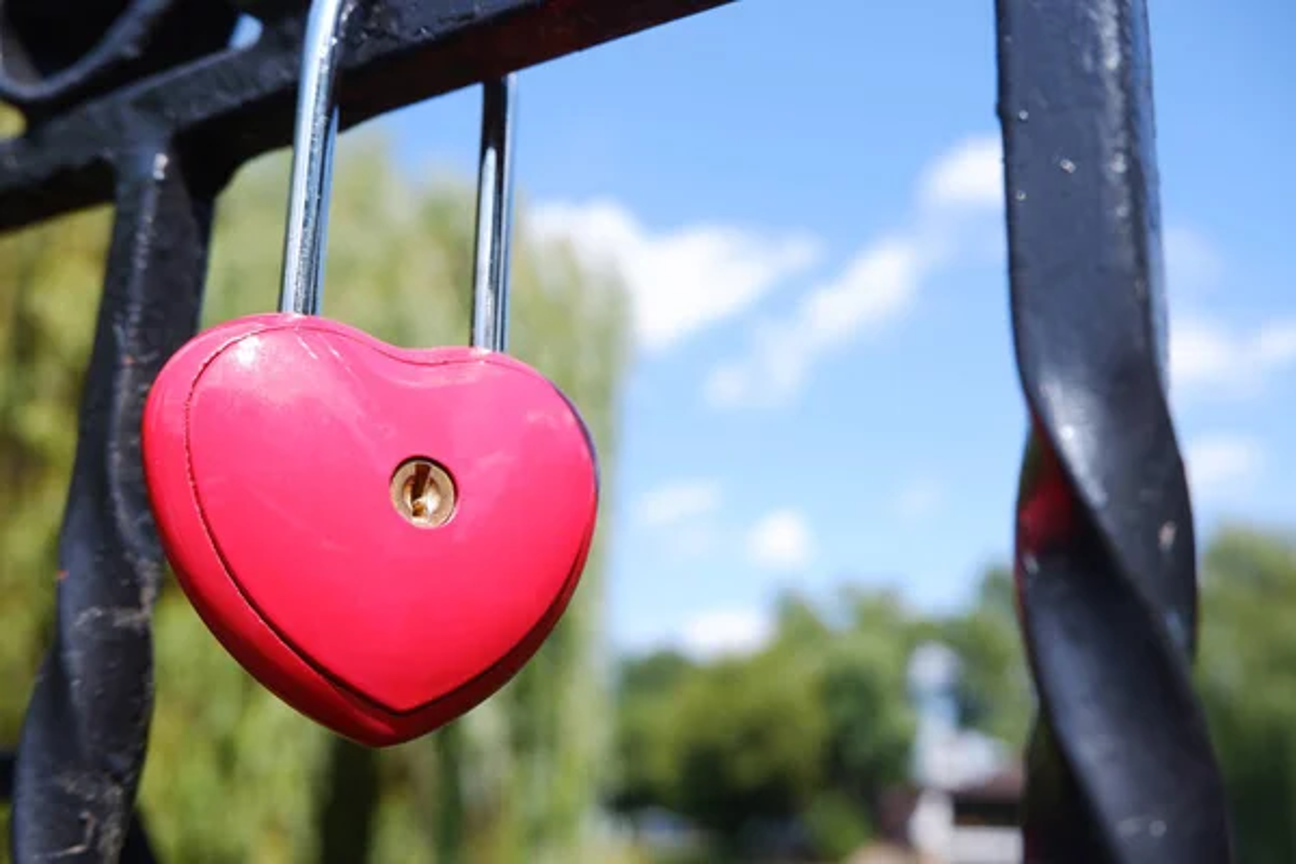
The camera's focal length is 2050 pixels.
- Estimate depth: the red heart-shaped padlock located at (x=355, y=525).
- 25.9 cm
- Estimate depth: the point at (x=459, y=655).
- 26.5 cm
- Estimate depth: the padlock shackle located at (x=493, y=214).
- 30.6 cm
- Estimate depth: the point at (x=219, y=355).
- 26.0 cm
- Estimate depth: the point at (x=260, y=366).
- 26.0 cm
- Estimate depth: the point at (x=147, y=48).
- 34.7 cm
